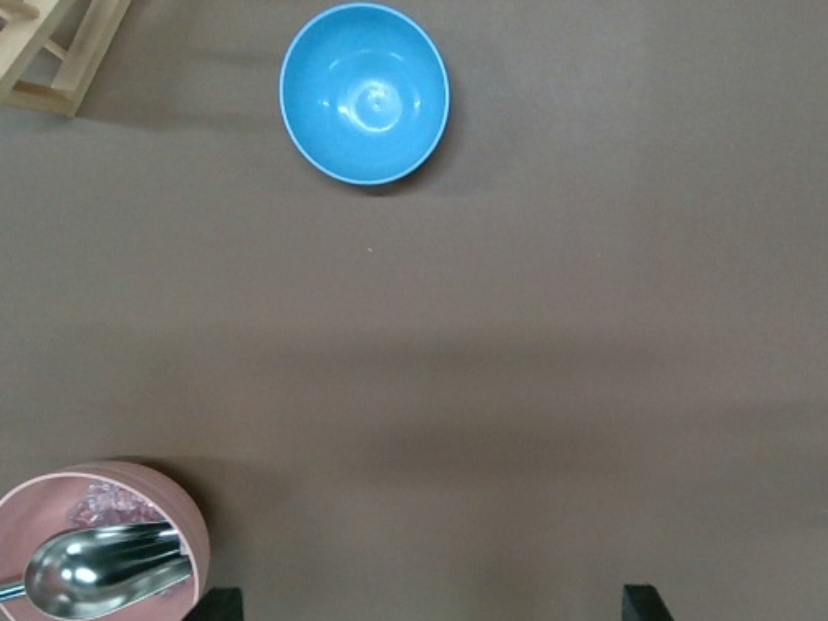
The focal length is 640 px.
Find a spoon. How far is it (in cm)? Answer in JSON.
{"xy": [98, 568], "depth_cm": 60.1}
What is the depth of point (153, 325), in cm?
60.5
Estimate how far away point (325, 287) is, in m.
0.590
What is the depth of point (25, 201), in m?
0.579
